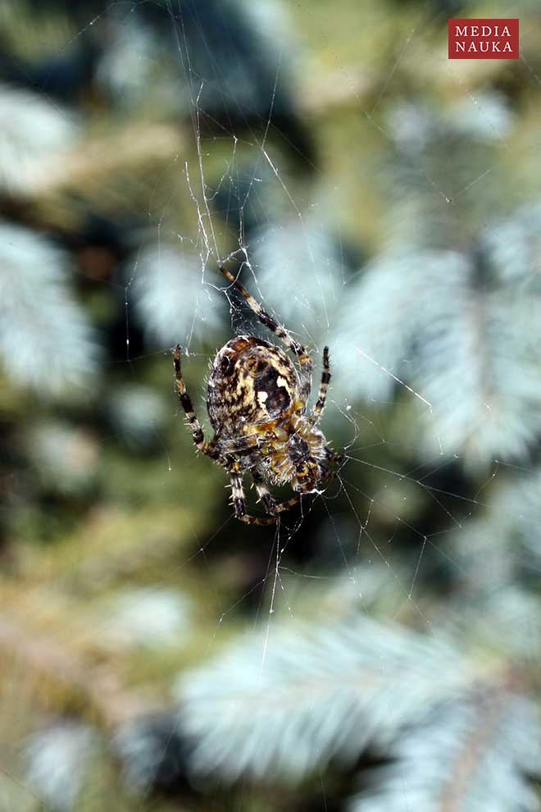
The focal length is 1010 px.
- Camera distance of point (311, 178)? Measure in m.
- It's 0.108 m away.
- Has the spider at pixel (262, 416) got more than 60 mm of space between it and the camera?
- Yes
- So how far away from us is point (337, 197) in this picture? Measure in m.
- About 0.105 m from the camera.
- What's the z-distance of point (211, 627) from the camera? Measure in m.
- Maybe 0.108 m.
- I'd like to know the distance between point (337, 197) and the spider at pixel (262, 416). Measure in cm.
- 2.4 cm
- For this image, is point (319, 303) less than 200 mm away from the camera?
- Yes
